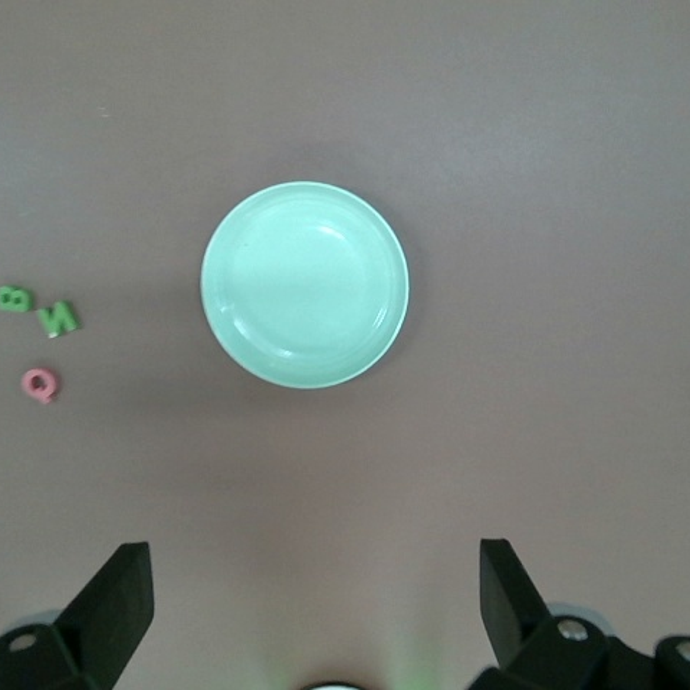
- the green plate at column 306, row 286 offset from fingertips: 1.2 in left, 2.9 in up and 15.9 in forward.
